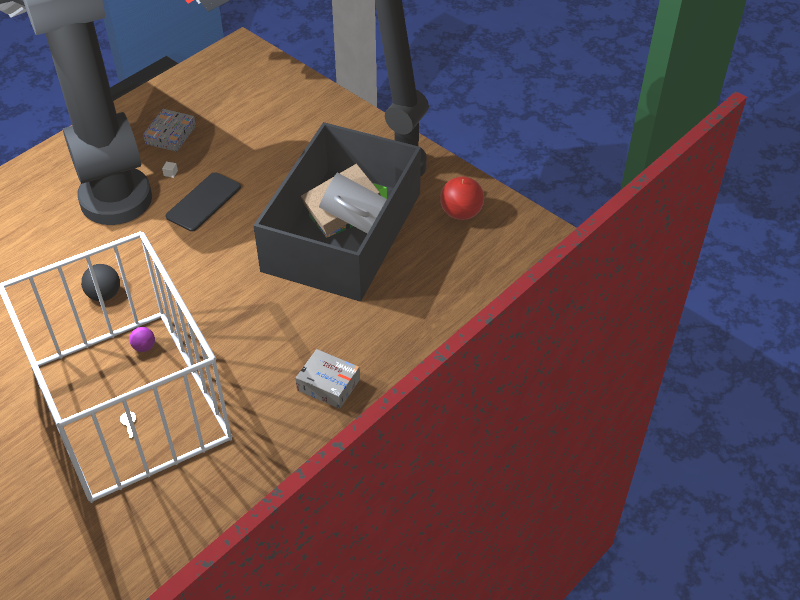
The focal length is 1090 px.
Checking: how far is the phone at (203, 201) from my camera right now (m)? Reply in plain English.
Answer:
The phone at (203, 201) sits 2.1 metres from the camera.
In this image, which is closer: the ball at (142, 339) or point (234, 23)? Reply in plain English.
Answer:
Of the ball at (142, 339) and point (234, 23), the one in front from the camera's view is the ball at (142, 339).
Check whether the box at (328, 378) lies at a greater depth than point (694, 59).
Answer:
no
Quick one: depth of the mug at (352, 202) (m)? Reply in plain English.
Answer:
The mug at (352, 202) is at a depth of 1.9 metres.
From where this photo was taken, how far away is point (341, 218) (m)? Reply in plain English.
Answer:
Seen from the camera, point (341, 218) lies at a depth of 2.0 metres.
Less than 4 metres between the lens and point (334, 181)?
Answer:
yes
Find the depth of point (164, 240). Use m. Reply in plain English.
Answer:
Along the camera's viewing axis, point (164, 240) is 2.0 metres out.
